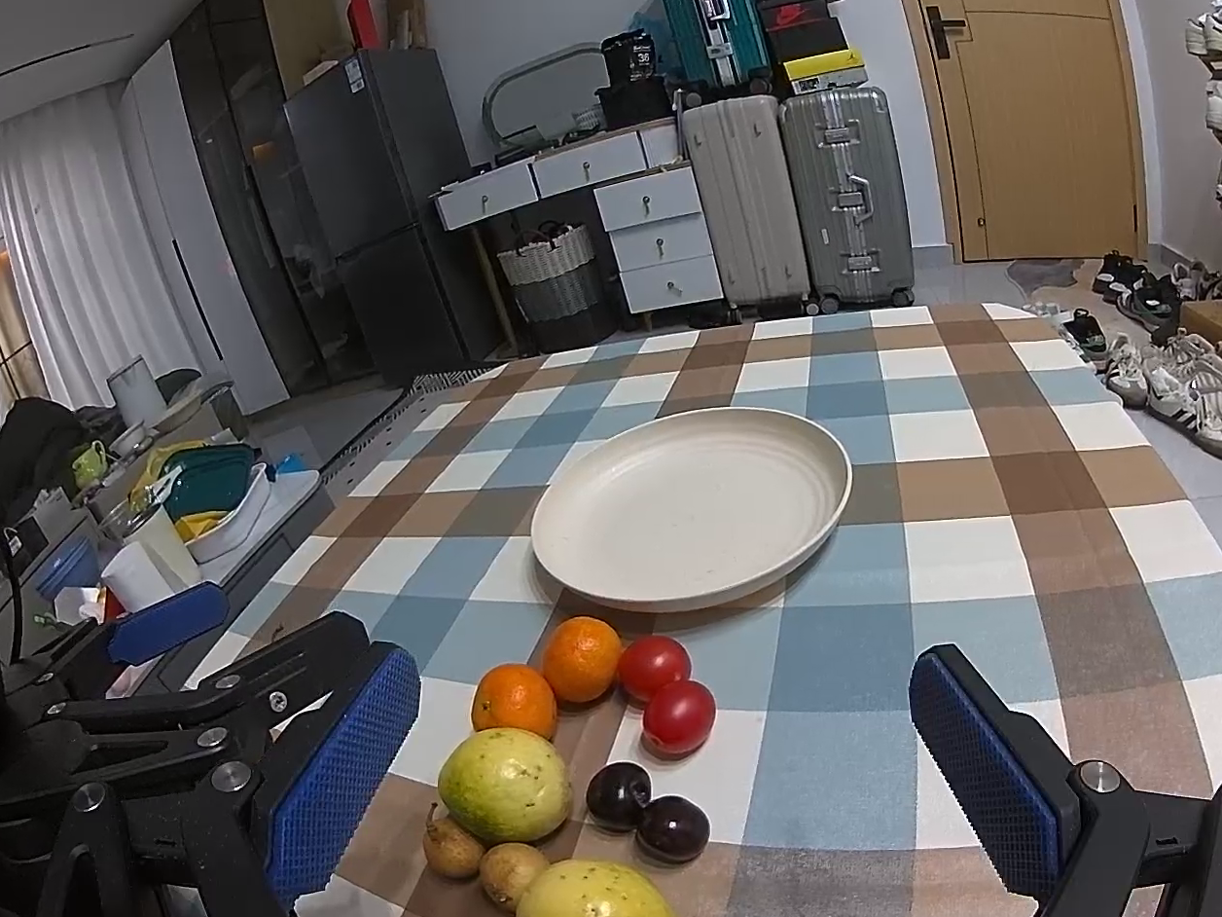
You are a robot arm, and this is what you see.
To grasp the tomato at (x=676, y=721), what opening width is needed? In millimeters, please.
29

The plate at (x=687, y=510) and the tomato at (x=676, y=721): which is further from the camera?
plate

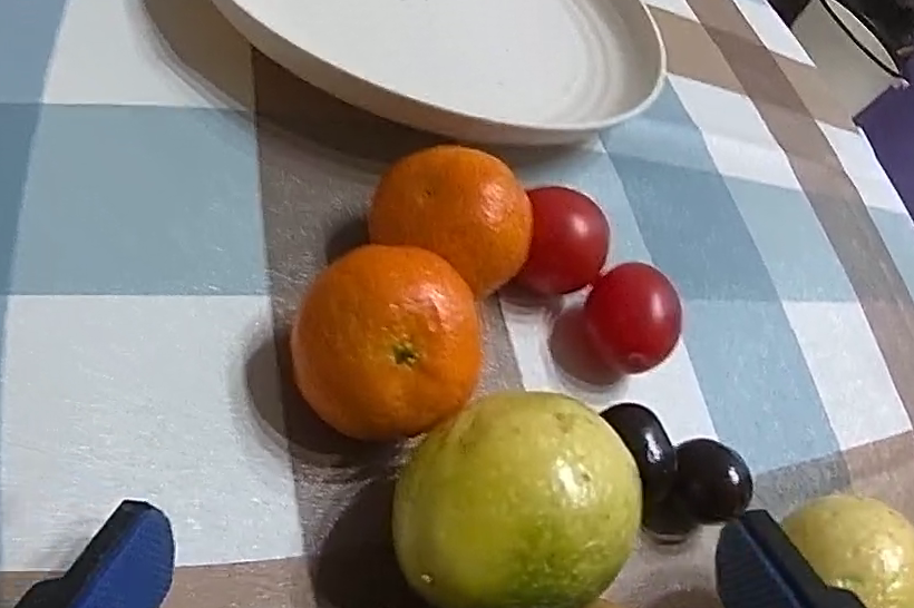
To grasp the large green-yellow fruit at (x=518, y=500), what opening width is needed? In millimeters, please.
47

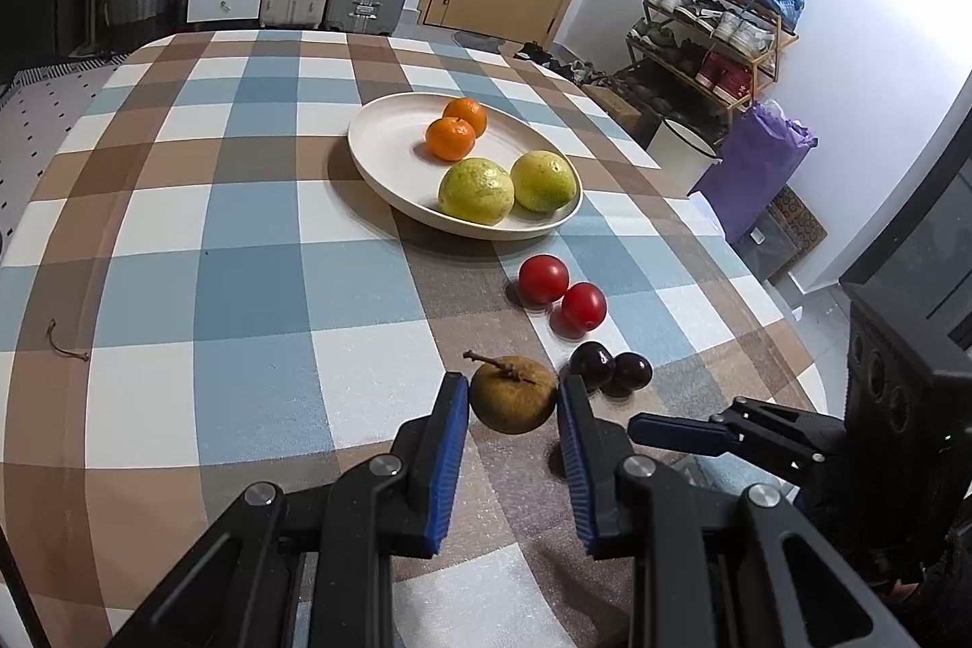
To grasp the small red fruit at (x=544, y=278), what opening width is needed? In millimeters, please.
32

